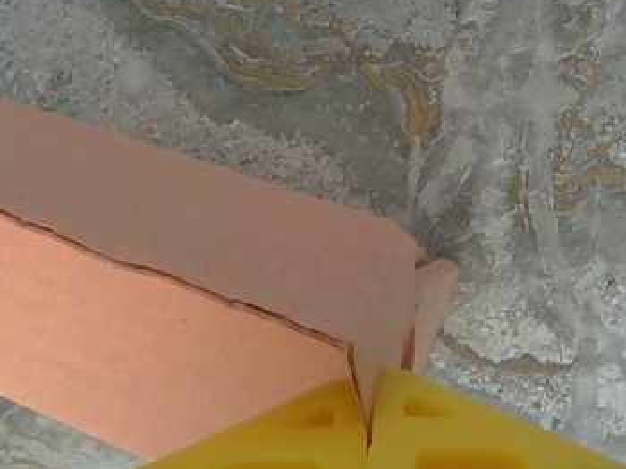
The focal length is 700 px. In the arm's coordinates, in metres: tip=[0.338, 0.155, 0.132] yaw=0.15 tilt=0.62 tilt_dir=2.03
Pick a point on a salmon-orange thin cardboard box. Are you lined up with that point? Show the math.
Salmon-orange thin cardboard box: pixel (149, 294)
Going straight down, the gripper lands at: (452, 321)
Gap right in the picture ≈ -0.034 m
Gap up in the picture ≈ 0.016 m
Picture right, in the arm's axes = (cos(yaw), sin(yaw)) = (cos(0.15), sin(0.15)) = (0.989, 0.149)
Picture up, in the arm's axes = (-sin(yaw), cos(yaw)) = (-0.149, 0.989)
Move = gap right × picture right + gap up × picture up = -0.034 × (0.989, 0.149) + 0.016 × (-0.149, 0.989) = (-0.036, 0.011) m
Goal = tip + move = (0.338, 0.155) + (-0.036, 0.011) = (0.302, 0.166) m
Length of the move = √((-0.036)² + 0.011²) = 0.038 m
Lined up (within 0.02 m)? 0.038 ≥ 0.02, so no
